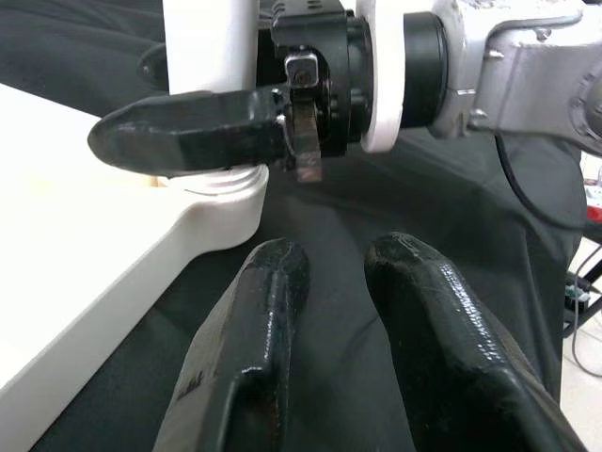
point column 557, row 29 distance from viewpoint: 5 inches
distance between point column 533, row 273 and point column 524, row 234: 1 inch
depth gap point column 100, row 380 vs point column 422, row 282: 2 inches
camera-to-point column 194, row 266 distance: 7 inches
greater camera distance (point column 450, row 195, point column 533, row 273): point column 450, row 195
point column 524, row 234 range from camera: 9 inches
